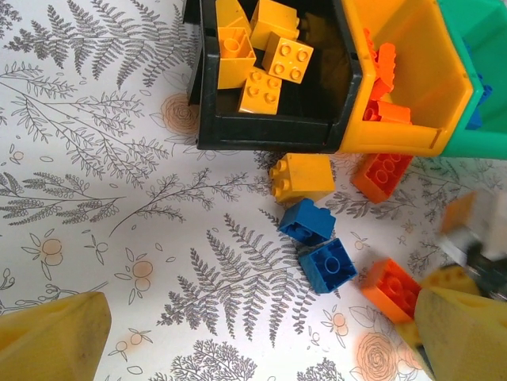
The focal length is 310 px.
Tell me how to nudge the arm so it's aiming right at the green container @ [476, 21].
Right: 26.2 centimeters, then up: 9.4 centimeters.

Sideways, where's the blue brick @ [328, 267] compared to the fingertips?
Right: 5.4 centimeters.

The yellow lego @ [299, 176] closer than 9 centimeters to the fingertips?
No.

The orange-yellow container @ [432, 83] is on the left or the right of the end effector?
Right.

if the hand moves 20 centimeters straight ahead, does it still fall short of the orange-yellow container @ [432, 83]
Yes.

vertical distance from gripper axis to the orange-yellow container @ [432, 83] (tool frame)?
Up: 3.5 centimeters.

Approach-axis distance from fingertips to the blue brick @ [328, 267], please.
~12.0 centimeters.

After going 26 centimeters forward, am I still short of the green container @ [476, 21]?
Yes.

